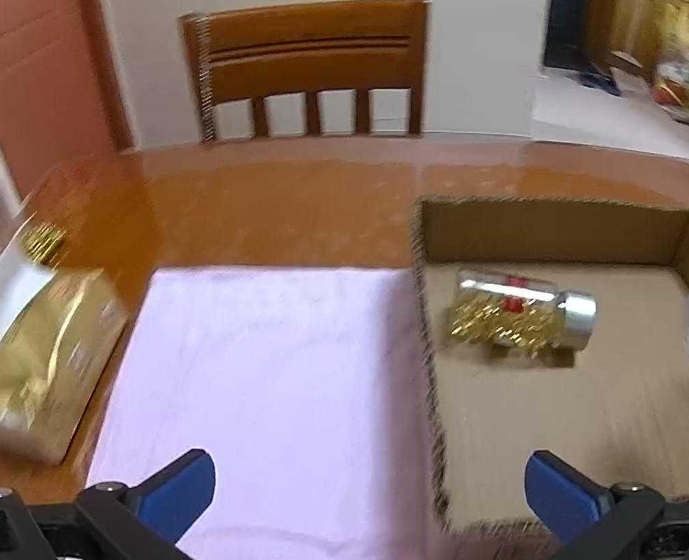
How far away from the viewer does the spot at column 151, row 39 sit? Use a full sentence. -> The camera's distance to the spot at column 151, row 39 comes out to 73.0 inches.
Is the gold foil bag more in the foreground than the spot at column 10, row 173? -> yes
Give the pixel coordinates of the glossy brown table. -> column 268, row 198
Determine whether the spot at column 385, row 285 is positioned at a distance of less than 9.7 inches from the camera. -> no
